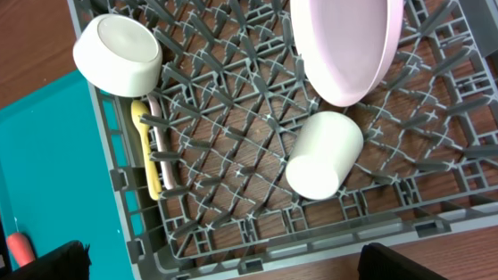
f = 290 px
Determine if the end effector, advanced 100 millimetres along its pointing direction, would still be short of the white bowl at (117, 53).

yes

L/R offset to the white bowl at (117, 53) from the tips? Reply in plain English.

Just about 134 millimetres left.

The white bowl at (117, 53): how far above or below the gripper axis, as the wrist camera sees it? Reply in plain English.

Jog 33 millimetres up.

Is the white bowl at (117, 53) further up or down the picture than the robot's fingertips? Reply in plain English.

The white bowl at (117, 53) is further up in the picture.

